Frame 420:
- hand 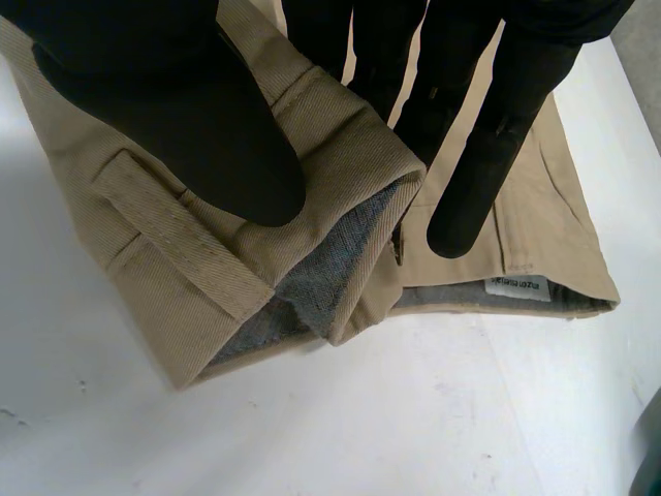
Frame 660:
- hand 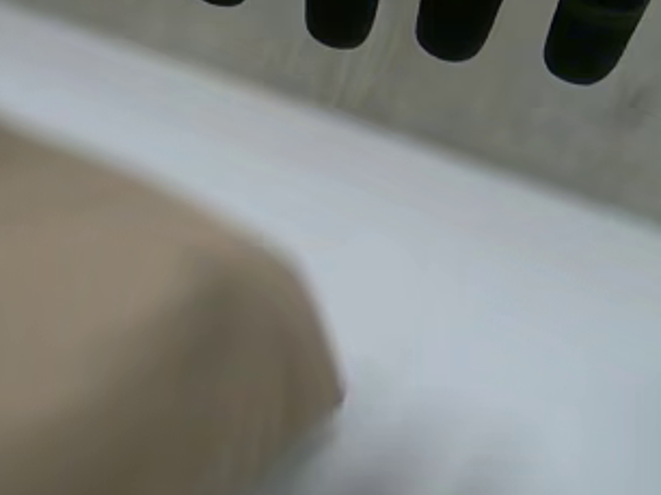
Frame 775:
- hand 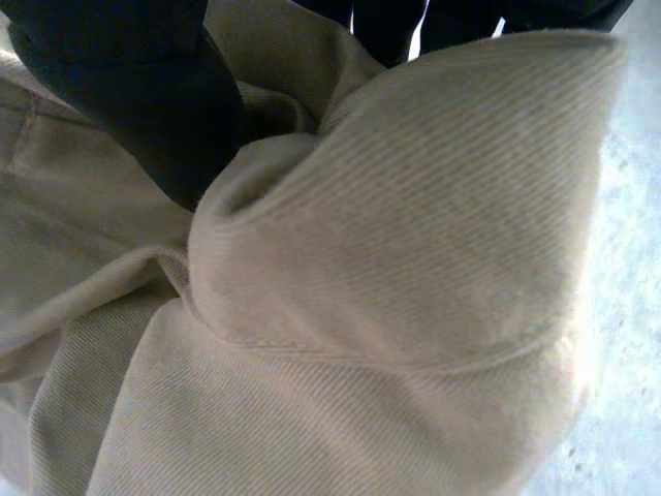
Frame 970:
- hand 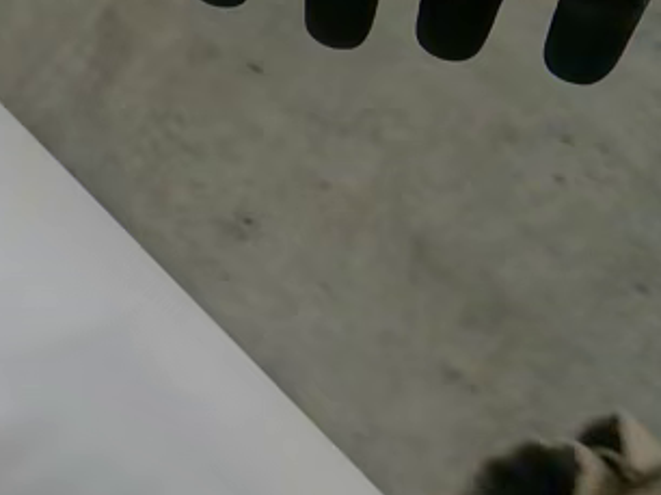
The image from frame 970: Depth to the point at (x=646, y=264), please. Around 25.9 inches.
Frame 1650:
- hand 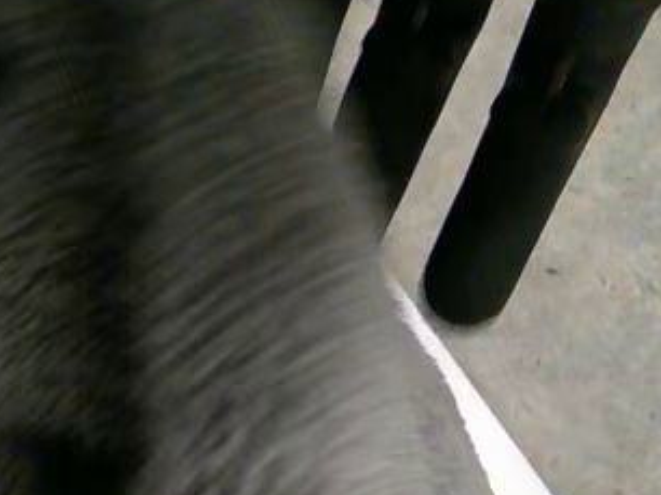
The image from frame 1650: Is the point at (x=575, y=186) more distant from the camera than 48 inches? Nope.
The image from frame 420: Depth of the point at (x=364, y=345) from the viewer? Around 6.9 inches.
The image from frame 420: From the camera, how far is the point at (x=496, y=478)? Around 7.9 inches.
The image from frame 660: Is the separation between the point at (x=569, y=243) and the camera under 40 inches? Yep.
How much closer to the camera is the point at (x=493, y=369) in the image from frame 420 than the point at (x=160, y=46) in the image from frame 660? 21.5 inches.
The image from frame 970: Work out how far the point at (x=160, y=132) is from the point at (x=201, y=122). Around 1.4 inches.
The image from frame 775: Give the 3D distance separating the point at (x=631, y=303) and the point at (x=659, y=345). Around 3.0 inches.
